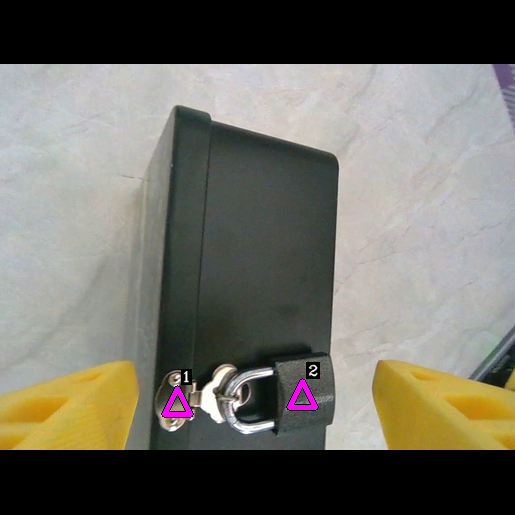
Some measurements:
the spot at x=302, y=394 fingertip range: 49 mm.
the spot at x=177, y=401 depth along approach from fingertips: 18 mm.
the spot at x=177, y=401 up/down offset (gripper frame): 32 mm down.
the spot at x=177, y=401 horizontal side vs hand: Left.
